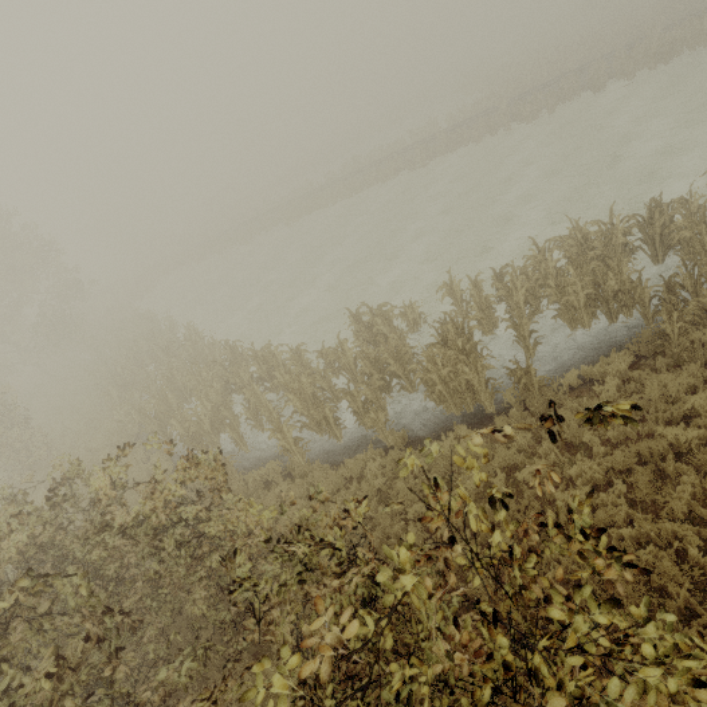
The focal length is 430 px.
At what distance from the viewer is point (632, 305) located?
32.9 feet

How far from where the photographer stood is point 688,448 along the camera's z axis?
713cm

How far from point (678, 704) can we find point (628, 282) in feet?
32.0

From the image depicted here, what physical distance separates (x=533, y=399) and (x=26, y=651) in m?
8.54

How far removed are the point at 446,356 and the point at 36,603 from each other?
8.00 meters

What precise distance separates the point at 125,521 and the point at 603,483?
7515 millimetres

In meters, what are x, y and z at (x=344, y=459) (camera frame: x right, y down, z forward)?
(-0.24, 2.59, 10.81)

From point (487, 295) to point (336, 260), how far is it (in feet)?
49.4

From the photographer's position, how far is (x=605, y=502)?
7004 mm

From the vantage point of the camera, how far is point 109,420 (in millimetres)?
18204

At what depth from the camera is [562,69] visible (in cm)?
3212

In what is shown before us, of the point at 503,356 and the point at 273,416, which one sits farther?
the point at 273,416

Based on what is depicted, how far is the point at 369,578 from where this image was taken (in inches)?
143

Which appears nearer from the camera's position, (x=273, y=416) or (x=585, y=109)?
(x=273, y=416)

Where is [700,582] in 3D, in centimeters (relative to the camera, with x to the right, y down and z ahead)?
(452, 296, 587)

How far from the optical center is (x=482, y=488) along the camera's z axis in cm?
830

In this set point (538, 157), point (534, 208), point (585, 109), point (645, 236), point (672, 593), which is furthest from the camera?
point (585, 109)

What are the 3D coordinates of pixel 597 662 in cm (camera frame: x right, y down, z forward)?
(148, 186, 275)

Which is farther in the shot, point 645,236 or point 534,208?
point 534,208

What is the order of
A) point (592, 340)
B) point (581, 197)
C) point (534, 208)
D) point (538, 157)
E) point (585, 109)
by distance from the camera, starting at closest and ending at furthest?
point (592, 340) → point (581, 197) → point (534, 208) → point (538, 157) → point (585, 109)

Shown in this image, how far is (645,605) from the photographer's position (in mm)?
2920

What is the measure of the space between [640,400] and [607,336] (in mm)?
2645
